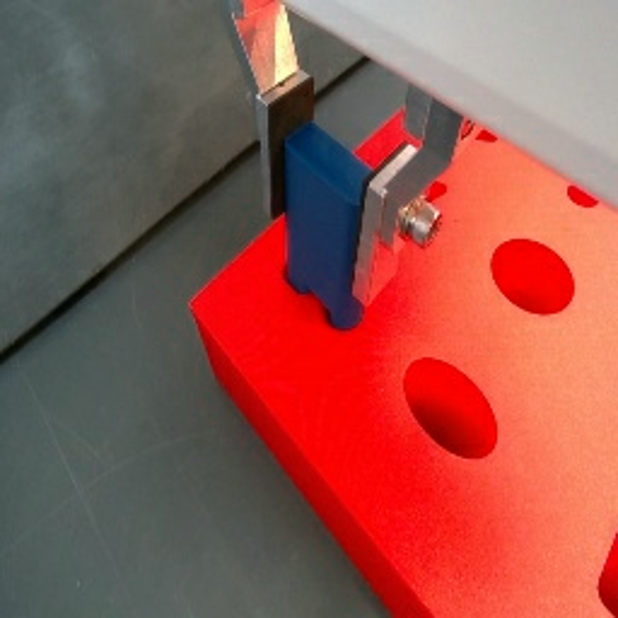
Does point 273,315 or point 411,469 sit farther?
point 273,315

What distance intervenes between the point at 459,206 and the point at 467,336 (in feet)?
0.212

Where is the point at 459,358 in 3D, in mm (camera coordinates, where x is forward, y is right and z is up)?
(162, 68, -15)

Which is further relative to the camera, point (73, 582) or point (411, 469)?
point (73, 582)

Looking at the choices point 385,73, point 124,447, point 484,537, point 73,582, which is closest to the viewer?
point 484,537

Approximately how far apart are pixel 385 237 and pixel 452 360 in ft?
0.207

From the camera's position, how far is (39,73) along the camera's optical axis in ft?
0.787

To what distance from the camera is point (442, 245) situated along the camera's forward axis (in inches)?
7.62

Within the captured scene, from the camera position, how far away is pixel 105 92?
0.847 ft

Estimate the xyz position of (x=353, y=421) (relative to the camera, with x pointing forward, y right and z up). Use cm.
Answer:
(15.3, 2.1, -3.3)

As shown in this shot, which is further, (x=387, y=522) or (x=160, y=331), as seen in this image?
(x=160, y=331)

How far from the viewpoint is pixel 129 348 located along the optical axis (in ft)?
0.786

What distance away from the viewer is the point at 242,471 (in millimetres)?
198

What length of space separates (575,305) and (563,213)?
4.6cm

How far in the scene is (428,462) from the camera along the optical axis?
5.62 inches

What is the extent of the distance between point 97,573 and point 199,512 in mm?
51

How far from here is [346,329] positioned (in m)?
0.171

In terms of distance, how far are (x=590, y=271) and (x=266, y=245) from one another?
0.158m

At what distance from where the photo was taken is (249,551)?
0.590 feet

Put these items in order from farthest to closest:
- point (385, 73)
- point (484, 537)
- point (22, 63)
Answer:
point (385, 73)
point (22, 63)
point (484, 537)

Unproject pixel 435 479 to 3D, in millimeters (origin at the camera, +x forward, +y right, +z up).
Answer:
(139, 50, -47)

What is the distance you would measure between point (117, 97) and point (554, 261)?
28.2 centimetres

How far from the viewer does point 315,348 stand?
0.170m
